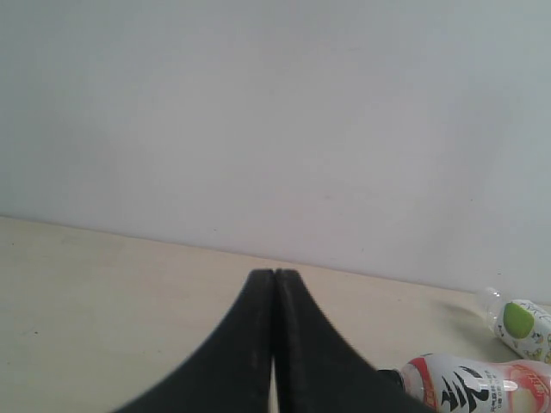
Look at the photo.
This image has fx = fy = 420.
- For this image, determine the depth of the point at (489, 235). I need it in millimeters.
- 711 millimeters
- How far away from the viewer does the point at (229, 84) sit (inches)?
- 24.5 inches
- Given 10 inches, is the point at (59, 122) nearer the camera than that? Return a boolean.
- false
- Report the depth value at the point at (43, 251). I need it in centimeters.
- 61.4 centimeters
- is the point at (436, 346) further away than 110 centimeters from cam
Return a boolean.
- false
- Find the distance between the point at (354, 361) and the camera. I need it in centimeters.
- 7.3 centimeters
